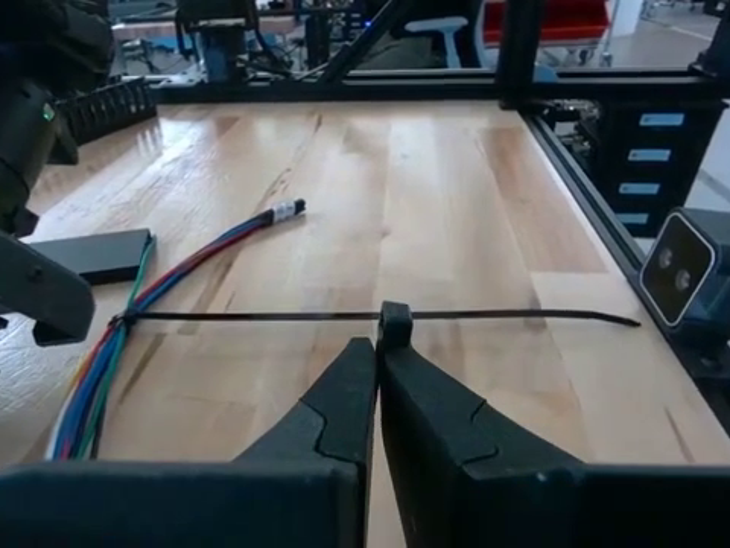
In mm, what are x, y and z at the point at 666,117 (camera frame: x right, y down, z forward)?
(351, -182, 602)

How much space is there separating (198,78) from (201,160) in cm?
25.1

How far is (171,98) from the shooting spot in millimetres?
634

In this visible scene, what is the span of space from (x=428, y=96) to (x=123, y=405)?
52.7 centimetres

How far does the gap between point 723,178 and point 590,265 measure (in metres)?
2.64

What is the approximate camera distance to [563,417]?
20.6 centimetres

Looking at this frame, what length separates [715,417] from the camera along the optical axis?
208 millimetres

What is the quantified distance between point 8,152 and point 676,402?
0.998ft

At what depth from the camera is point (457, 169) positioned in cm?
43.0

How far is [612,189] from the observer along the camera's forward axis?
65.2 centimetres

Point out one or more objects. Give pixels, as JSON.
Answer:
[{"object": "thin black zip tie", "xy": [520, 314]}]

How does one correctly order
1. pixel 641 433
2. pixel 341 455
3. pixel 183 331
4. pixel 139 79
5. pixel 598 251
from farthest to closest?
pixel 139 79 → pixel 598 251 → pixel 183 331 → pixel 641 433 → pixel 341 455

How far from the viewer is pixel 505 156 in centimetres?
45.6

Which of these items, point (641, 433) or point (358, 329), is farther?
point (358, 329)

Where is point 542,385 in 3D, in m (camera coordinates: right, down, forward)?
(0.077, 0.049, 0.222)

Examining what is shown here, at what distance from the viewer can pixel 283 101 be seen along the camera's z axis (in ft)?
2.06

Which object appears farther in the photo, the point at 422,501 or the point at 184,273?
the point at 184,273

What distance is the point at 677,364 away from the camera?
0.23 m
